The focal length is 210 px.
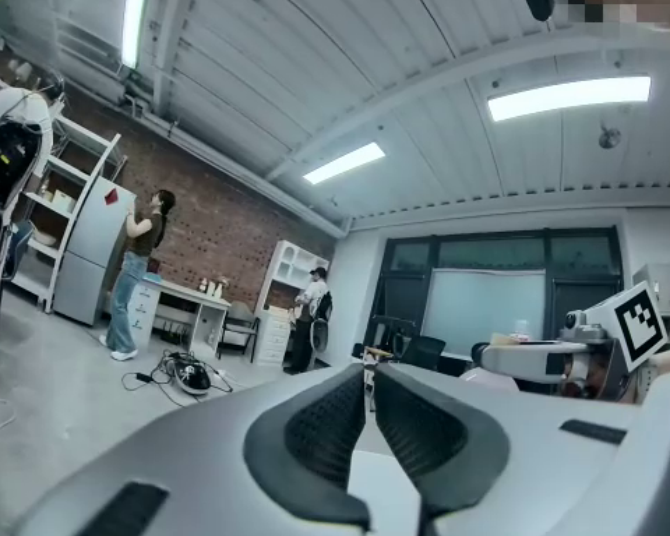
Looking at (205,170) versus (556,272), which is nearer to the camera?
(556,272)

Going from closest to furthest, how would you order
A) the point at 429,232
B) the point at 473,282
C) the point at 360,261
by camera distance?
the point at 473,282 < the point at 429,232 < the point at 360,261

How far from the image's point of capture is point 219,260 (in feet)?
10.00

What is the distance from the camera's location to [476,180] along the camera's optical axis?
2.10m

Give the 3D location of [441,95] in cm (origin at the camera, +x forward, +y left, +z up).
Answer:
(132.2, -84.5, 147.0)

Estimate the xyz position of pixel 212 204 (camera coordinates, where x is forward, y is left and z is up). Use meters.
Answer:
(2.939, 1.842, 0.928)

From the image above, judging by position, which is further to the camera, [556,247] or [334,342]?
[334,342]

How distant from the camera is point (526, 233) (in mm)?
2133

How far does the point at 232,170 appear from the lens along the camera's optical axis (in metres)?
2.80

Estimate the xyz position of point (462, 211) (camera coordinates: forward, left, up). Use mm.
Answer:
(2544, -1763, 800)

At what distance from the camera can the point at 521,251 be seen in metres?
2.18

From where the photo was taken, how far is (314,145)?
2238 millimetres

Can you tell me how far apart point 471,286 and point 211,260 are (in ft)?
12.30

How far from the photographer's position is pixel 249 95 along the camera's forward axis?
6.206 ft

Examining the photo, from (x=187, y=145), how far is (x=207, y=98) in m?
0.71

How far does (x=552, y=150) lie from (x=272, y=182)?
13.125ft

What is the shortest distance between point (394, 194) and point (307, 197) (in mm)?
1668

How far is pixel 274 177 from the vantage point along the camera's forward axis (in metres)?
3.14

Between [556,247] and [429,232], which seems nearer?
[556,247]

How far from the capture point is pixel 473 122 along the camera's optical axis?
4.668 feet

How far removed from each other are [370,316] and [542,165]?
3270mm

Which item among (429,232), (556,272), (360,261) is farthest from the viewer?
(360,261)

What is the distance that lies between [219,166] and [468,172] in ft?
11.04
